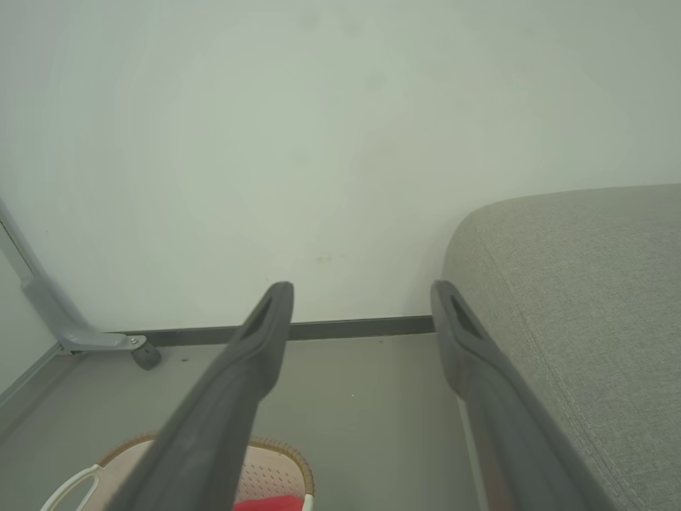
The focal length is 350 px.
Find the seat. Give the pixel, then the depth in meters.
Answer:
(665,320), 0.226 meters

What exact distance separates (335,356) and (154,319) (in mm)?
425

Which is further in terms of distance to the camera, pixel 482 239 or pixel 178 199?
pixel 178 199

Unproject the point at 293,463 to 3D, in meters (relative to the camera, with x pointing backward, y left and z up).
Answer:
(-0.396, 0.057, -0.248)

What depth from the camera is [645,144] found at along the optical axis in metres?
0.490

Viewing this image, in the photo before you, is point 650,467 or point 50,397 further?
point 50,397

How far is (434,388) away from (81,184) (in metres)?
0.746

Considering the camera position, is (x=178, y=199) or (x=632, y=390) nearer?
(x=632, y=390)

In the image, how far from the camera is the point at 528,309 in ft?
0.975

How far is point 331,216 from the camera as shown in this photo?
24.96 inches

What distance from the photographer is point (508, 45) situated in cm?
46.9

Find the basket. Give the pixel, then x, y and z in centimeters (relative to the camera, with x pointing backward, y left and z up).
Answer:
(272, 475), at (-43.3, 9.0, -28.7)

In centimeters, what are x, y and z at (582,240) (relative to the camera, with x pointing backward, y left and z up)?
(-34.0, -25.7, 1.7)

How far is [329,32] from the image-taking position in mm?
500

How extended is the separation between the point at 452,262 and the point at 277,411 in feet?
1.362

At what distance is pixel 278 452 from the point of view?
407mm

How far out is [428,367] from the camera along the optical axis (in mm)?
649

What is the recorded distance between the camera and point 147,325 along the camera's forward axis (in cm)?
81.8

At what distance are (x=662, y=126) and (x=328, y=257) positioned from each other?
58.5 centimetres
